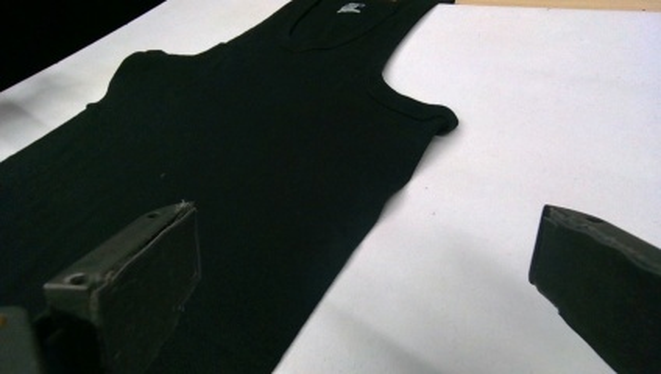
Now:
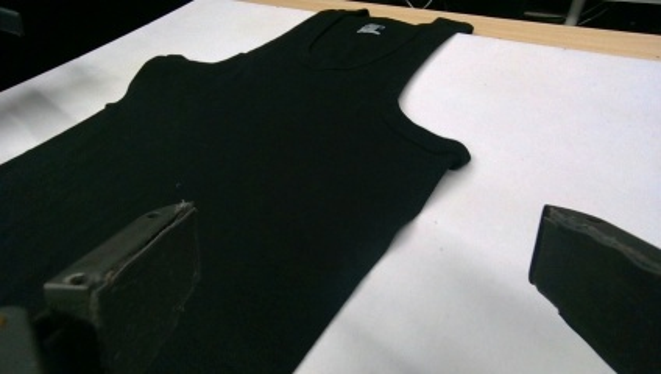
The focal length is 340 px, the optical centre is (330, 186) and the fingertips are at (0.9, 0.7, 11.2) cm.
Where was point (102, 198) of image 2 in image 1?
[86, 195]
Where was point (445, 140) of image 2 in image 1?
[431, 106]
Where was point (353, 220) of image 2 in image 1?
[341, 193]
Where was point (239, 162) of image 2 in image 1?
[224, 148]
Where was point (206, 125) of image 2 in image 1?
[189, 115]
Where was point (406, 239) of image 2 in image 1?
[396, 206]
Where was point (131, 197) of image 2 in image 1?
[116, 191]
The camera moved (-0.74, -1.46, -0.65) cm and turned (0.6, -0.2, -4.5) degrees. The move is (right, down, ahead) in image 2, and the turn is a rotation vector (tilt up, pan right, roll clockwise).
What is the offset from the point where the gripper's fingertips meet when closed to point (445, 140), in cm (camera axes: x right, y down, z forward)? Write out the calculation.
Match in image 1: (431, 106)
Lens distortion: small
Without the rotation = (431, 106) rotated by (-0.6, 0.2, 4.5) degrees = (438, 118)
Parallax in y = 118 − 140 = -22 px
Pixels from centre = 118 − 186 = -68 px
Depth = (focal length × move down − pixels from centre × move ahead) ÷ parallax = (340 × (-1.46) − (-68) × (-0.65)) ÷ (-22) = (-496.4 − 44.2) ÷ (-22) = -540.6 ÷ (-22) = 24.6 cm
Right of the camera = (x − centre x) × depth ÷ focal length = (445 − 330) × 24.6 ÷ 340 = 8.3 cm
Down from the camera = (y − centre y) × depth ÷ focal length = (140 − 186) × 24.6 ÷ 340 = -3.3 cm
From the fingertips = (right, down, depth) − fingertips = (8.3, -3.3, 24.6) − (0.9, 0.7, 11.2) = (7.4, -4.0, 13.4) cm
Between the fingers? no
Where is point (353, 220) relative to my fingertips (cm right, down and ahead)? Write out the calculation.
Match in image 1: (341, 193)
Lens distortion: small
Without the rotation = (341, 193) rotated by (-0.6, 0.2, 4.5) degrees = (341, 197)
Parallax in y = 197 − 220 = -23 px
Pixels from centre = 197 − 186 = 11 px
Depth = (focal length × move down − pixels from centre × move ahead) ÷ parallax = (340 × (-1.46) − 11 × (-0.65)) ÷ (-23) = (-496.4 − (-7.15)) ÷ (-23) = -489.25 ÷ (-23) = 21.3 cm
Right of the camera = (x − centre x) × depth ÷ focal length = (353 − 330) × 21.3 ÷ 340 = 1.4 cm
Down from the camera = (y − centre y) × depth ÷ focal length = (220 − 186) × 21.3 ÷ 340 = 2.1 cm
From the fingertips = (right, down, depth) − fingertips = (1.4, 2.1, 21.3) − (0.9, 0.7, 11.2) = (0.5, 1.4, 10.1) cm
Between the fingers? no
